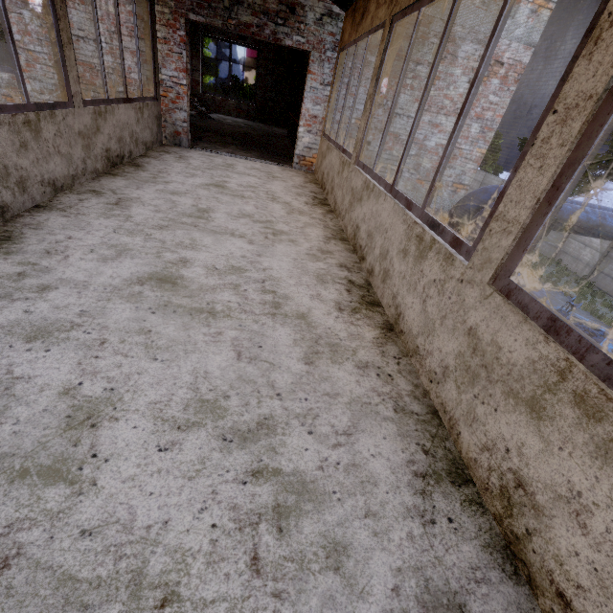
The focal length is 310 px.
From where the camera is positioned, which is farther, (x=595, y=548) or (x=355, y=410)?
(x=355, y=410)

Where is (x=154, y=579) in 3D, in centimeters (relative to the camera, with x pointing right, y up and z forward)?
(-51, -91, 102)

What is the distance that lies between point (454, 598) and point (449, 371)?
1020 mm

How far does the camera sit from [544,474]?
121cm

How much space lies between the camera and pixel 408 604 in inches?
43.3

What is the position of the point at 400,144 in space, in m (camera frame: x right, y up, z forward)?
(2.23, 3.84, 7.25)

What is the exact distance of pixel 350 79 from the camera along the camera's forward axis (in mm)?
5035

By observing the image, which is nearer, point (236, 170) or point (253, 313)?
point (253, 313)

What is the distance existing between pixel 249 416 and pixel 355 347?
3.15 feet

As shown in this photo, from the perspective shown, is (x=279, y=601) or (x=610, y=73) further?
(x=610, y=73)

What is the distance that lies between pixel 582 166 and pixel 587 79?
334mm

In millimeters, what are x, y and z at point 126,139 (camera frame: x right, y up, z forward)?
(-2932, 2729, 5004)

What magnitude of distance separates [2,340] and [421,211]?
2814 mm

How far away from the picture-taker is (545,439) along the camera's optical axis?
3.99 feet

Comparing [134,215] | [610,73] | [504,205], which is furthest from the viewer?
[134,215]

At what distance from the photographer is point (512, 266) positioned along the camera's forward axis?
149 cm

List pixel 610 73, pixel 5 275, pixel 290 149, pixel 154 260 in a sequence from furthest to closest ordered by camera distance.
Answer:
pixel 290 149, pixel 154 260, pixel 5 275, pixel 610 73

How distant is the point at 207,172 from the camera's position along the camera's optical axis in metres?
5.48

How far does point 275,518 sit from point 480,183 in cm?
3649

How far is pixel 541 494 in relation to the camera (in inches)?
47.6

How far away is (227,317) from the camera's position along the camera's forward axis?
224 cm

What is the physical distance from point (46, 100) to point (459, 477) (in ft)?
29.1

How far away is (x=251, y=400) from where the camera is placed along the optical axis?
5.53 ft
